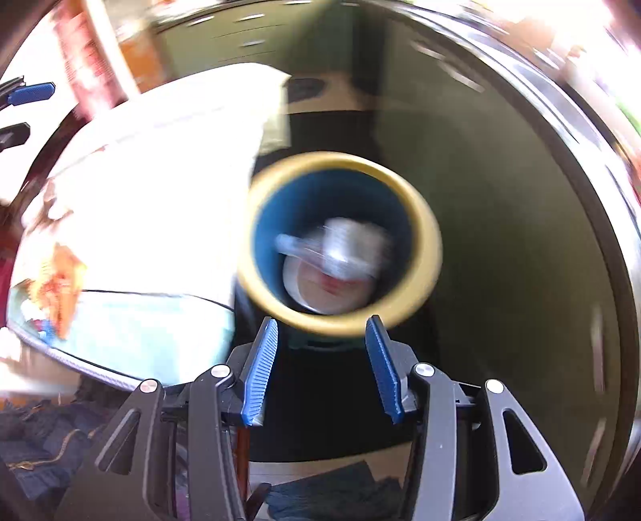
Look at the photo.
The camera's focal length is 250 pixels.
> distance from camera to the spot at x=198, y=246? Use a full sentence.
Looking through the camera, the spot at x=198, y=246 is about 23.5 centimetres away.
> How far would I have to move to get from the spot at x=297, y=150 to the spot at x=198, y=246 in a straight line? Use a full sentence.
In the real scene, the spot at x=297, y=150 and the spot at x=198, y=246 are separated by 114.2 centimetres, point to point.
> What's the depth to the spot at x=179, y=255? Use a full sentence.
The depth of the spot at x=179, y=255 is 22.9 centimetres.
